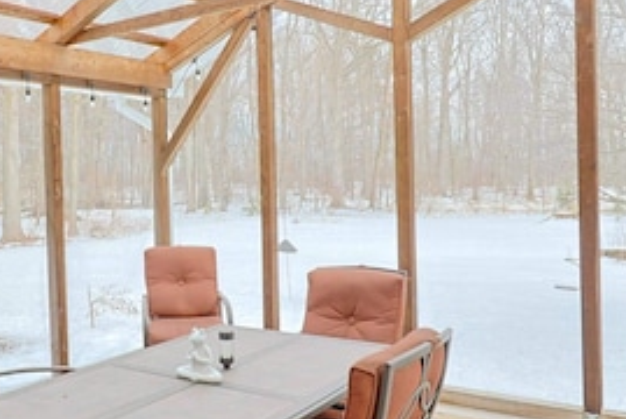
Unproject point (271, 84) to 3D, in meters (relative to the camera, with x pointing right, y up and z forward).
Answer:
(-0.38, 1.04, 5.64)

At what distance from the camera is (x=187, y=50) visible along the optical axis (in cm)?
581

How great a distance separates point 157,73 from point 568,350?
376 cm

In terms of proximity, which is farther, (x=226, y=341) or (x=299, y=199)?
(x=299, y=199)

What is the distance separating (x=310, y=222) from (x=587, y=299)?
6.44 feet

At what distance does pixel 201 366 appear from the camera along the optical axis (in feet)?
9.83

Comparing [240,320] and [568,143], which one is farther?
[240,320]

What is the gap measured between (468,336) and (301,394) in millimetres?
2583

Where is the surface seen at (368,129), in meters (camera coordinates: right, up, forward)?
(0.37, 0.61, 5.34)

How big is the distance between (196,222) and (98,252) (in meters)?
0.98

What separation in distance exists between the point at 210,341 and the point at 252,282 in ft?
7.27

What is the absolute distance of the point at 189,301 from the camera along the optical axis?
4671 mm

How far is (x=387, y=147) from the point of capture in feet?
17.4

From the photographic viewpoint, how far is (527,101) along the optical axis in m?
4.85

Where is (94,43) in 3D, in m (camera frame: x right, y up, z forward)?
(-1.77, 1.35, 5.17)

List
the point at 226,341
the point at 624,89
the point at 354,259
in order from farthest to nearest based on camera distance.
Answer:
the point at 354,259 > the point at 624,89 > the point at 226,341

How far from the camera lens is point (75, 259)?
5258mm

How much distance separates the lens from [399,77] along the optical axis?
16.8 ft

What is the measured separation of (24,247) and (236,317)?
190cm

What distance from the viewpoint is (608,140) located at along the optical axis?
4.67 m

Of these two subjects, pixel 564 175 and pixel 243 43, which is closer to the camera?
pixel 564 175

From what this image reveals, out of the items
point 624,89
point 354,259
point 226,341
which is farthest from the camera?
point 354,259

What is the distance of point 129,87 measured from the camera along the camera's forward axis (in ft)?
18.8
